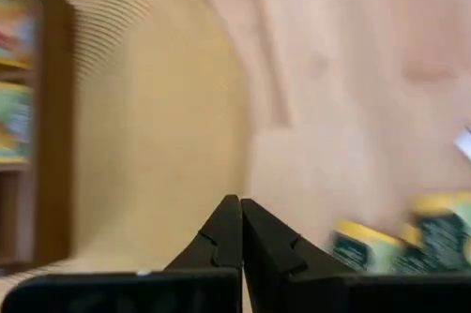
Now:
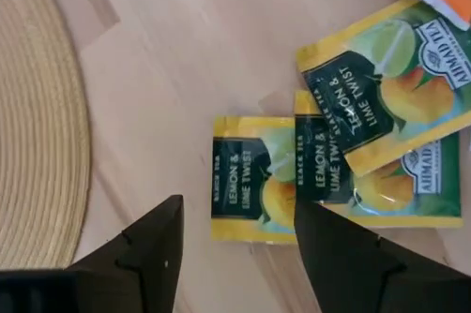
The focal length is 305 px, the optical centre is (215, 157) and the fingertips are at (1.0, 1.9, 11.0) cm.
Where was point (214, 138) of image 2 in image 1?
[335, 231]
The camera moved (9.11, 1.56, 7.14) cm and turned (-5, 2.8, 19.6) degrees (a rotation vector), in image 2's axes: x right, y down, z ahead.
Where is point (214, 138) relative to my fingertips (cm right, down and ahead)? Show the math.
In image 1: (335, 231)
Lens distortion: small
With the camera's turn undone = (335, 231) rotated by (5, -2.8, -19.6) degrees = (330, 162)
Shift in x = 330 - 214 = 116 px
Pixels from centre = 330 - 215 = 115 px
Depth = (focal length * move right - pixels from centre * move ahead) / shift = (305 * 9.11 - 115 * 7.14) / 116 = (2778.55 - 821.1) / 116 = 1957.45 / 116 = 16.9 cm
Right of the camera = (x - centre x) * depth / focal length = (214 - 215) * 16.9 / 305 = -0.1 cm
Down from the camera = (y - centre y) * depth / focal length = (138 - 157) * 16.9 / 305 = -1.1 cm
From the fingertips = (right, down, depth) - fingertips = (-0.1, -1.1, 16.9) - (1.0, 1.9, 11.0) = (-1.1, -3.0, 5.9) cm
Between the fingers? no
